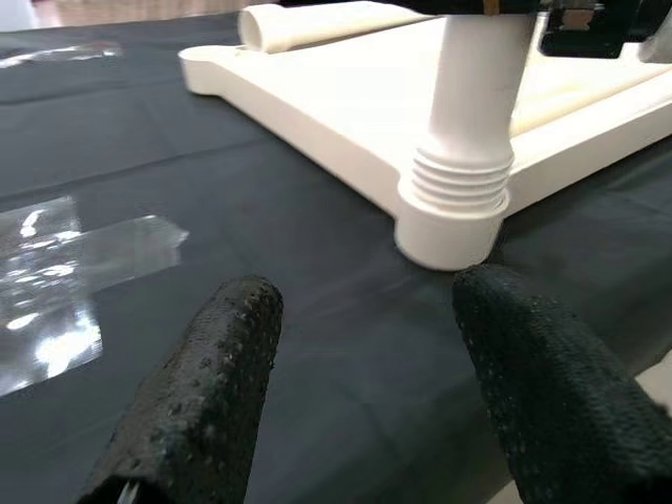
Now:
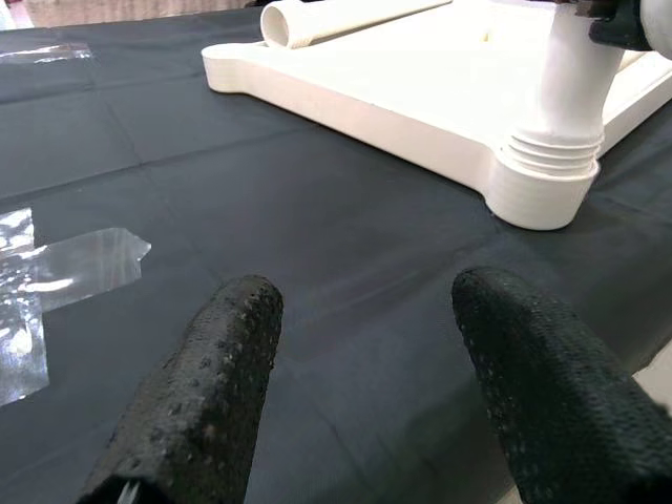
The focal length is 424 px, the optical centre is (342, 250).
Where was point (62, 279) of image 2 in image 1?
[104, 263]
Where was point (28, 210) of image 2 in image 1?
[68, 199]
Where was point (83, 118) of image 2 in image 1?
[116, 113]
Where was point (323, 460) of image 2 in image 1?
[356, 432]
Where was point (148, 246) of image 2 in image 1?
[185, 234]
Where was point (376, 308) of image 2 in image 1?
[402, 296]
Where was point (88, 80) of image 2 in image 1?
[120, 77]
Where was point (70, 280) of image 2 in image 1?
[112, 264]
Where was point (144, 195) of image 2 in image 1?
[178, 187]
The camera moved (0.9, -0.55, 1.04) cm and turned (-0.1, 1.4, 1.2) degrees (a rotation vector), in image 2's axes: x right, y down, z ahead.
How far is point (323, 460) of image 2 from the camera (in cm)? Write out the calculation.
Match in image 1: (356, 432)
Lens distortion: small
Without the rotation = (356, 432) rotated by (0.1, -1.4, -1.2) degrees = (349, 431)
Parallax in y = 431 − 460 = -29 px
Pixels from centre = 431 − 250 = 181 px
Depth = (focal length × move down − pixels from centre × move ahead) ÷ parallax = (424 × (-0.55) − 181 × 1.04) ÷ (-29) = (-233.2 − 188.24) ÷ (-29) = -421.44 ÷ (-29) = 14.5 cm
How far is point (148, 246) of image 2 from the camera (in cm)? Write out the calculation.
Match in image 1: (185, 234)
Lens distortion: small
Without the rotation = (185, 234) rotated by (0.1, -1.4, -1.2) degrees = (173, 237)
Parallax in x = 173 − 148 = 25 px
Pixels from centre = 173 − 342 = -169 px
Depth = (focal length × move right − pixels from centre × move ahead) ÷ parallax = (424 × 0.9 − (-169) × 1.04) ÷ 25 = (381.6 − (-175.76)) ÷ 25 = 557.36 ÷ 25 = 22.3 cm
